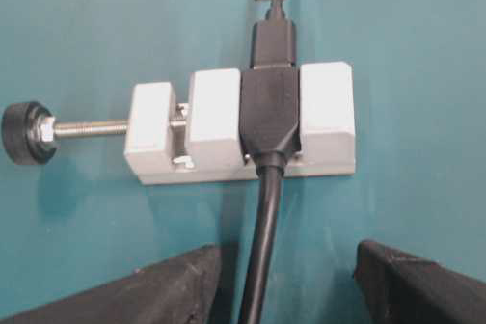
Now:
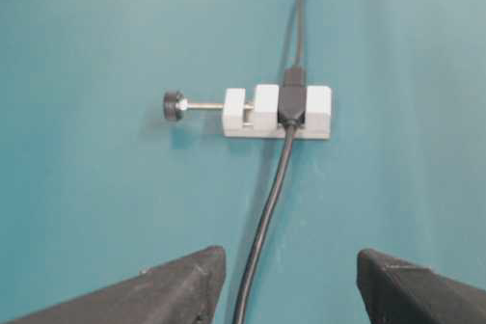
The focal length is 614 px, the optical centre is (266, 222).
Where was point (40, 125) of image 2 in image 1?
out of view
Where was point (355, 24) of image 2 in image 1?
out of view
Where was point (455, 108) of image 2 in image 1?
out of view
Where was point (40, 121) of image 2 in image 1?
out of view
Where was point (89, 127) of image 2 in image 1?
out of view
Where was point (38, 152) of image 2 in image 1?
out of view
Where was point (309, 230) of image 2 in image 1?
out of view
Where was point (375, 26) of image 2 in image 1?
out of view
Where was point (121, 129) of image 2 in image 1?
out of view
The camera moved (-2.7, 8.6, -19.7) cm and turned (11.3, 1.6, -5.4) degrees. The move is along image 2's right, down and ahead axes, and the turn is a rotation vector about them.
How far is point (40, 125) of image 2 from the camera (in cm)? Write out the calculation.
In image 1: out of view, so can't triangulate
Depth by eye: about 36.4 cm
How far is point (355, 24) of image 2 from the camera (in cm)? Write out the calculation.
In image 1: out of view, so can't triangulate
Depth by eye: about 41.3 cm
